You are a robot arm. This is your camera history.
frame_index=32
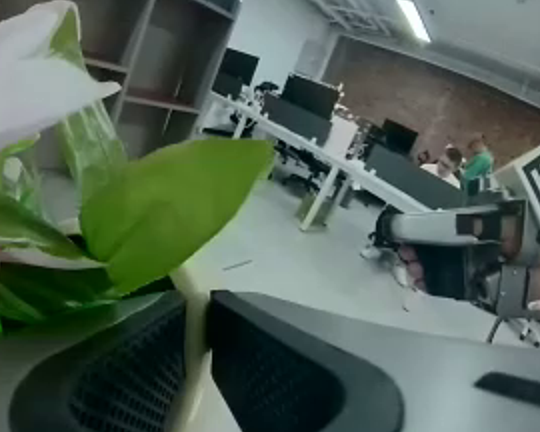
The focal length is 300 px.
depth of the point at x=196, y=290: 0.11 m.
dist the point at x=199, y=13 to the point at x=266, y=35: 4.15 m.
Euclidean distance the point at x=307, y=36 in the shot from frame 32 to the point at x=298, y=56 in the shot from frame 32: 0.45 m.
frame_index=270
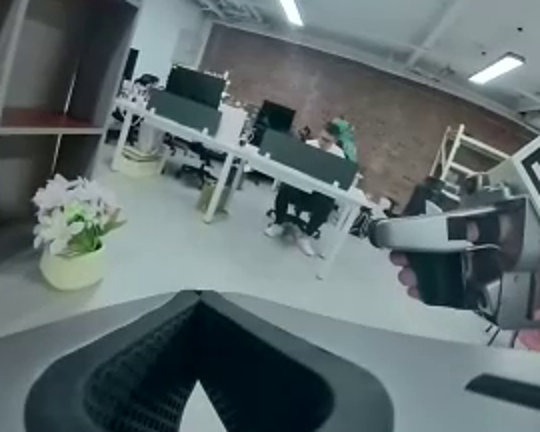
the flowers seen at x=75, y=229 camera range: 0.44 m.
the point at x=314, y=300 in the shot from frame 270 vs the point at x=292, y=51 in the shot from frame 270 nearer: The point at x=314, y=300 in the shot from frame 270.
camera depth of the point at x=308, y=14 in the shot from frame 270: 4.08 m.
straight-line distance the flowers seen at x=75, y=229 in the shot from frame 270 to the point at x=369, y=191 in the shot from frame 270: 5.06 m.
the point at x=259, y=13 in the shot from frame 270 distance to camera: 4.28 m.
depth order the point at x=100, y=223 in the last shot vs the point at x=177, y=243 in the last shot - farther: The point at x=177, y=243 in the last shot.
